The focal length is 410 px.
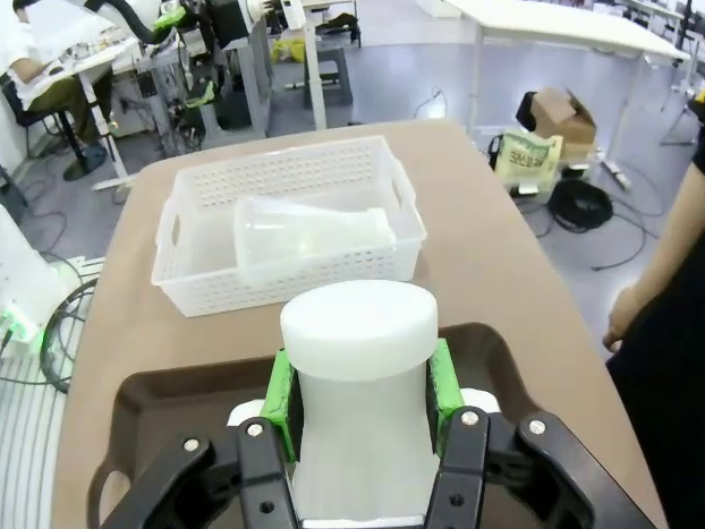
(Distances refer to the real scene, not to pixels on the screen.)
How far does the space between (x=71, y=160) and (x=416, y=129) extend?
3.038 meters

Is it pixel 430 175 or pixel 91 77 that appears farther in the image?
pixel 91 77

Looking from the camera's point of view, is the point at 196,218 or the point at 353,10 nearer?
the point at 196,218

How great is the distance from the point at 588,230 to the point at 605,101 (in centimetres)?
182.6

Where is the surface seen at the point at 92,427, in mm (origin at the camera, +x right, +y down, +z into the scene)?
(-278, 171, 352)

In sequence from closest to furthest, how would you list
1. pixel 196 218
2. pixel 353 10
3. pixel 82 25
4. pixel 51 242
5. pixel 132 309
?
pixel 132 309
pixel 196 218
pixel 82 25
pixel 51 242
pixel 353 10

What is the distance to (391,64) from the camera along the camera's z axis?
3.147m

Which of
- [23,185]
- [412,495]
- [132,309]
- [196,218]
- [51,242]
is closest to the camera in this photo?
[412,495]

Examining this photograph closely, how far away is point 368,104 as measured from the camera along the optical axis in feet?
8.559

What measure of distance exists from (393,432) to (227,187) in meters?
0.492

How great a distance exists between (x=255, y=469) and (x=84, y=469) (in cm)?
37.7

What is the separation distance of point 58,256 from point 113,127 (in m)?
1.230

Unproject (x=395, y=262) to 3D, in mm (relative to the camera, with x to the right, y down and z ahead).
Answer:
(43, -2, 418)

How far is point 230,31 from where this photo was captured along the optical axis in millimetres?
394

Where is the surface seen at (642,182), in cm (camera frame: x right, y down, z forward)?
(167.9, -49.0, 194.7)

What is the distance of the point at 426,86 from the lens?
9.150 ft

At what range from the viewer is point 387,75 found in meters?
2.982

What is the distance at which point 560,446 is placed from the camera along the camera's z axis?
8.6cm

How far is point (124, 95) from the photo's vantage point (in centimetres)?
244.3

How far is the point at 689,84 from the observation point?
9.243 feet

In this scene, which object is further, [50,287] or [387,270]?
[50,287]

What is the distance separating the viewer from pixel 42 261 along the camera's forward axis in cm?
62.3

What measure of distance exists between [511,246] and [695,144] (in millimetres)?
3183
